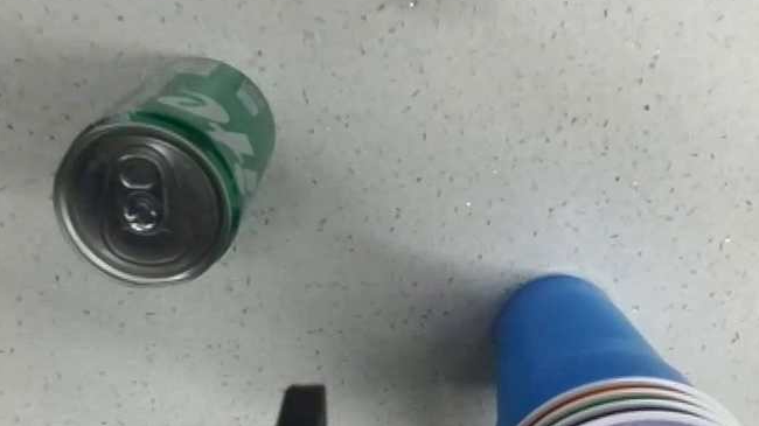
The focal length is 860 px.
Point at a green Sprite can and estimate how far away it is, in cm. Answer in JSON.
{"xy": [168, 160], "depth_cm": 26.2}
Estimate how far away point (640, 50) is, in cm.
35.0
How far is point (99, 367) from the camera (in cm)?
41.7
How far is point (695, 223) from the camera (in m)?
0.383
